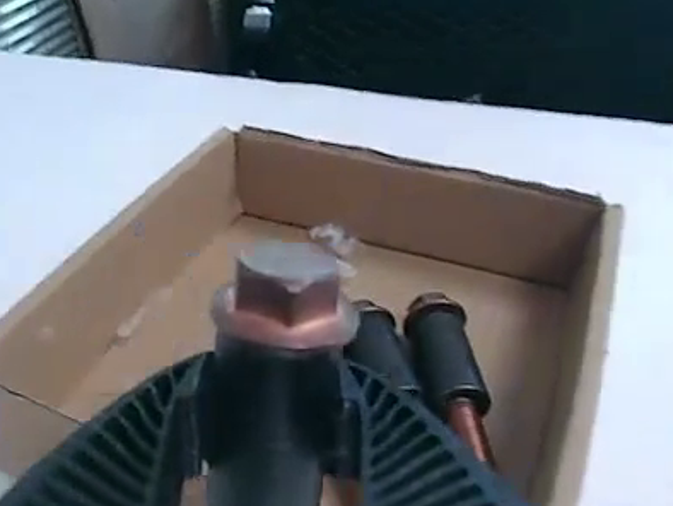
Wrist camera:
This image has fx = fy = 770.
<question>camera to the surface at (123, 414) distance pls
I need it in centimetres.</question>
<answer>11.0cm</answer>
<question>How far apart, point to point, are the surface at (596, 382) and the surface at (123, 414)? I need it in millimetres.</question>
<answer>131mm</answer>
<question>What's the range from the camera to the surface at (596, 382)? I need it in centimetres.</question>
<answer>19.8cm</answer>
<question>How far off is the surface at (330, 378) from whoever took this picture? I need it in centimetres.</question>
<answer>11.8cm</answer>
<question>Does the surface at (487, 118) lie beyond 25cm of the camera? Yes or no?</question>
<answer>yes</answer>
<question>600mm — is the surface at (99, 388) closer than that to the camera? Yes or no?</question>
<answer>yes</answer>
